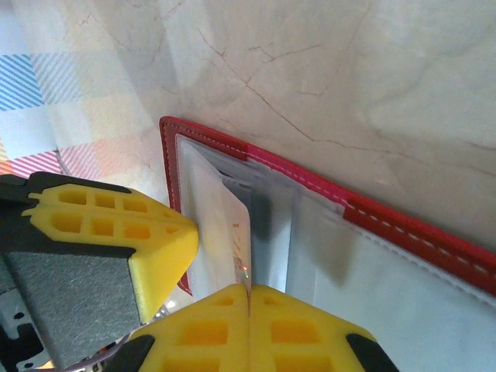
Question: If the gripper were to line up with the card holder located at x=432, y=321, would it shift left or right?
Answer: right

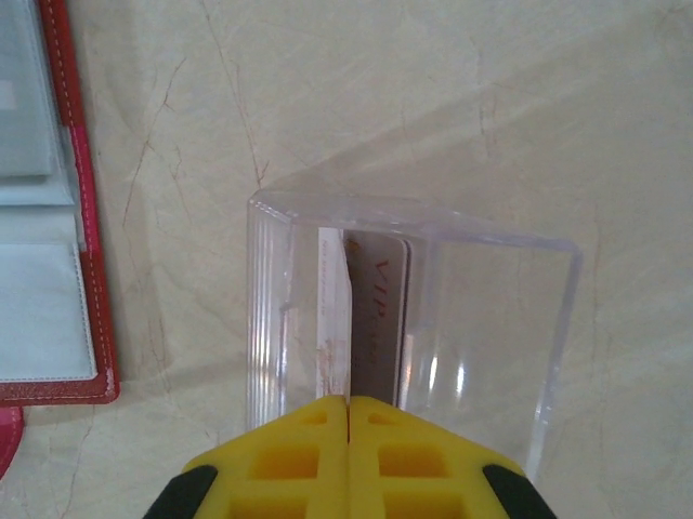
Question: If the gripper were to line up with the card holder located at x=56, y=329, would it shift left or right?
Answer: left

